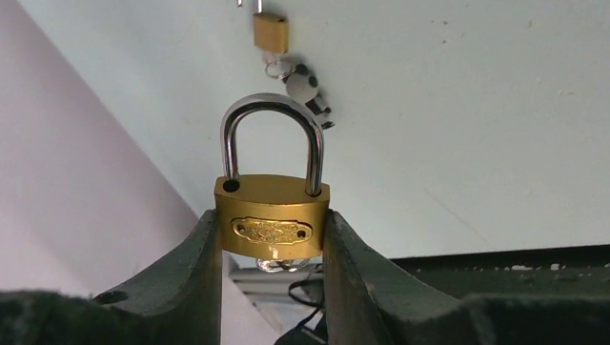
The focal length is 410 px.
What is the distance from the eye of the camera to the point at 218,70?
0.40 metres

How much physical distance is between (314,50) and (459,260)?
0.730 ft

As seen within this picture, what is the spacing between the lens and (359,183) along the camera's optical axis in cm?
38.4

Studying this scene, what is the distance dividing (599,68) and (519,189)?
9.7 centimetres

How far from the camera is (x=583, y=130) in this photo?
0.25m

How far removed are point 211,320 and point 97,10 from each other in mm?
479

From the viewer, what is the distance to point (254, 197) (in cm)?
13.5

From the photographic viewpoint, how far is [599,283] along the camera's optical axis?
0.30 metres

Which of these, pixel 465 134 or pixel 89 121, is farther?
pixel 89 121

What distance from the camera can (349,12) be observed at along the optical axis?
28.3cm

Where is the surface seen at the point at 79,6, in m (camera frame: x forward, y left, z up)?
(0.472, 0.271, 0.200)

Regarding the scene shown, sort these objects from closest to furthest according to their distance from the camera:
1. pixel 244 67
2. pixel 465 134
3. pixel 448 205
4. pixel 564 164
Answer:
pixel 564 164, pixel 465 134, pixel 448 205, pixel 244 67

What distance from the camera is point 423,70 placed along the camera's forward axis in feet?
0.91

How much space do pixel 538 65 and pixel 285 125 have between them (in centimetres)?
21.6

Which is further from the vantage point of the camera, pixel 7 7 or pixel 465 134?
pixel 7 7

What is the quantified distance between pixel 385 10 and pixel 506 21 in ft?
0.23

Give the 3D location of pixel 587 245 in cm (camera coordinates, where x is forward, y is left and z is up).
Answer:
(29.2, -19.3, -5.0)

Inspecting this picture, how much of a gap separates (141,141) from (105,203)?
0.12 metres

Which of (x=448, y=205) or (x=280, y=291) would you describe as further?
(x=280, y=291)

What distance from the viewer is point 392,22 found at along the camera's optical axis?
0.885ft

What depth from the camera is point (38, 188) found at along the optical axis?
58.1 centimetres

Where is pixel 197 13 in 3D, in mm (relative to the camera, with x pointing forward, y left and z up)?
(367, 98, 145)

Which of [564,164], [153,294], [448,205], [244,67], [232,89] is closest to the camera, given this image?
[153,294]
